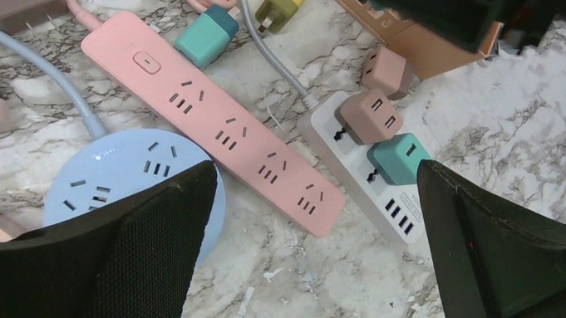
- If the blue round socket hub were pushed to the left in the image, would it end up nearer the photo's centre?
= no
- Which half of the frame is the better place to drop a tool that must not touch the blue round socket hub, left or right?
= right
